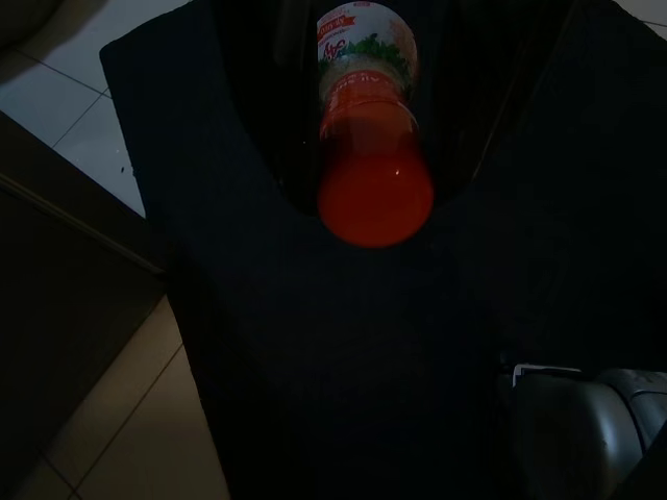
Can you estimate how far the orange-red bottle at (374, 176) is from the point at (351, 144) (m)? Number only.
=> 0.009
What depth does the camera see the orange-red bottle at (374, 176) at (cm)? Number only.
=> 7.8
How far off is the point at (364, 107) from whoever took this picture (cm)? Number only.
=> 8.9
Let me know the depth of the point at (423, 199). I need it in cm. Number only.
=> 8.1
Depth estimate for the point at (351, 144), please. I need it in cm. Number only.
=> 8.1
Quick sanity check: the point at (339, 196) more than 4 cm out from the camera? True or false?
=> true
